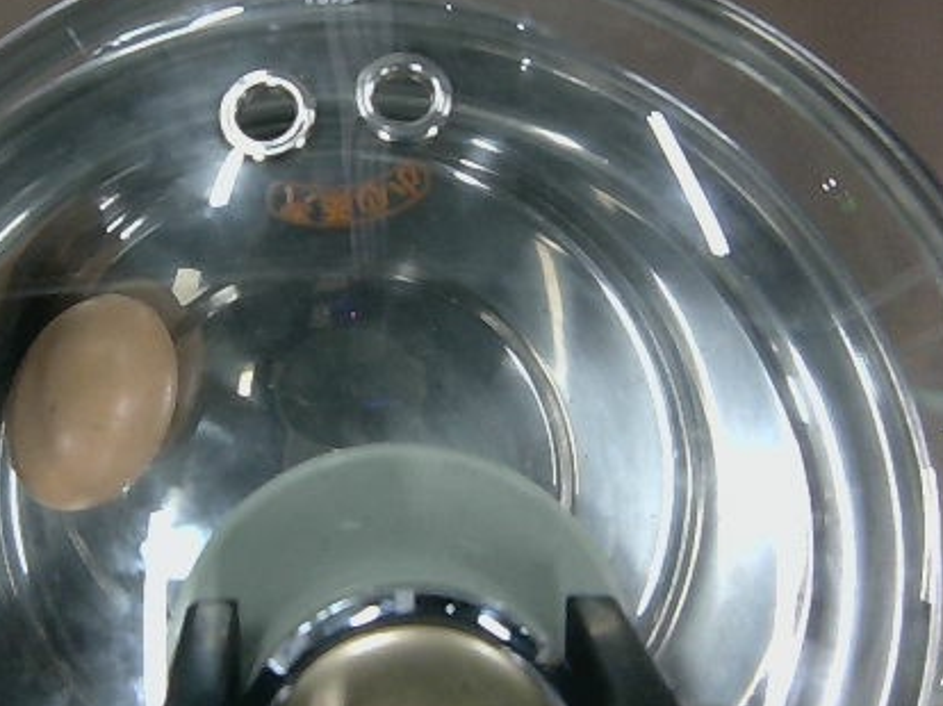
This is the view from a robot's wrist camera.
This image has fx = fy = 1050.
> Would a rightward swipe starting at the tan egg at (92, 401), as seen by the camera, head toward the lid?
Yes.
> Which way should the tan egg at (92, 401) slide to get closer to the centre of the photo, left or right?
Right.
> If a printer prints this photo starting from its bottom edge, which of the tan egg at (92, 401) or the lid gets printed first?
The tan egg.
